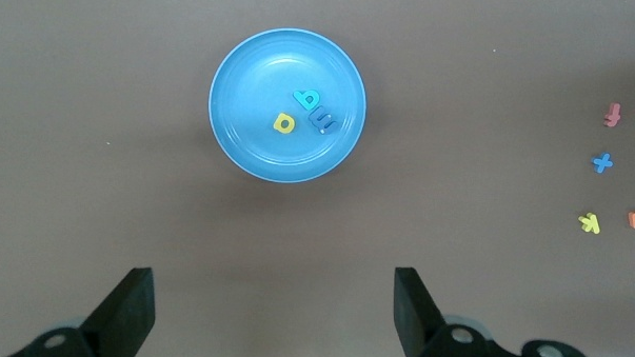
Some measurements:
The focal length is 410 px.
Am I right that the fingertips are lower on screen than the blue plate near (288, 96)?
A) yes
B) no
A

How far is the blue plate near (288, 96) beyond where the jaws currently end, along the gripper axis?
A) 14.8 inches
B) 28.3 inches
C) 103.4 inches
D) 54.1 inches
A

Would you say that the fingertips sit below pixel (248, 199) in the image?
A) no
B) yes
B

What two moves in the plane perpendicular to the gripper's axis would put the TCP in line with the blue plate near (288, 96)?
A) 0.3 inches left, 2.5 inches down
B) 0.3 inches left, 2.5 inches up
B

